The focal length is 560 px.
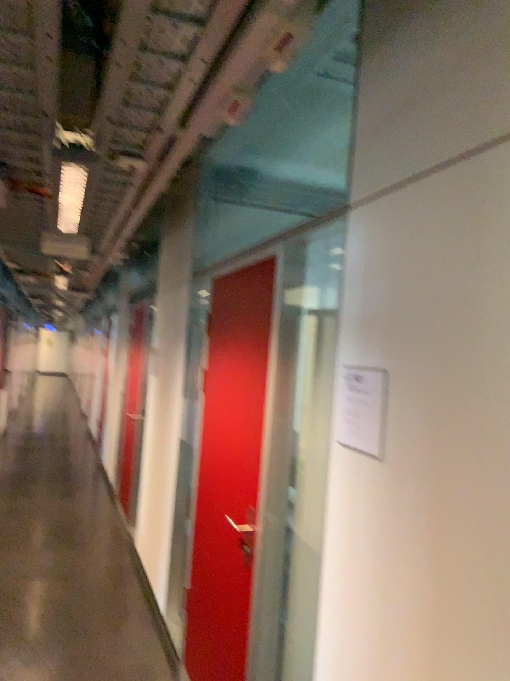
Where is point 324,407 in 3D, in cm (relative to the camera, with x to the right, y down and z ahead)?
(25, 26, 199)

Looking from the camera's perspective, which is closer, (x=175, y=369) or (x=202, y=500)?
(x=202, y=500)

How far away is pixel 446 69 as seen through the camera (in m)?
1.27

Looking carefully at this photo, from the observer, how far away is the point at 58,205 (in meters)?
2.09

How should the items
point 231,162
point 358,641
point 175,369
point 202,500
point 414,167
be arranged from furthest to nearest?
point 175,369 > point 231,162 > point 202,500 > point 358,641 > point 414,167

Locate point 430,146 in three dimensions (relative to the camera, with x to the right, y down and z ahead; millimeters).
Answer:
(406, -430, 1301)

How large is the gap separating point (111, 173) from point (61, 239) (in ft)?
4.03

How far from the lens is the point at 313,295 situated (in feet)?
6.64

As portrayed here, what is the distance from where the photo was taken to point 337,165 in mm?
3895

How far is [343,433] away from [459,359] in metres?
0.59

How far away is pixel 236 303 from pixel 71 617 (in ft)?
7.80

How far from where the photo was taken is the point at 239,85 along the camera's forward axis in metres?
1.24

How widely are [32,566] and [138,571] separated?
79 centimetres

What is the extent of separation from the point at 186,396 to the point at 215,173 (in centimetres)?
149

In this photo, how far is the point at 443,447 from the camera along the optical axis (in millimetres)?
1136

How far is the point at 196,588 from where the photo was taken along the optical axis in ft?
10.1

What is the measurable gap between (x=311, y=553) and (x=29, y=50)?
1.69 metres

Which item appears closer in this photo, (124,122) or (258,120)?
(124,122)

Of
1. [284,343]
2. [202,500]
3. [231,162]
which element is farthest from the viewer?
[231,162]

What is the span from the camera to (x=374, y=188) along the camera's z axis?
5.12 feet

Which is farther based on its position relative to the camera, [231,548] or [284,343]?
[231,548]

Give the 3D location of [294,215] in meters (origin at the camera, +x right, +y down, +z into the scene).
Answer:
(0.33, -0.94, 4.50)

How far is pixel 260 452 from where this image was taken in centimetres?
221
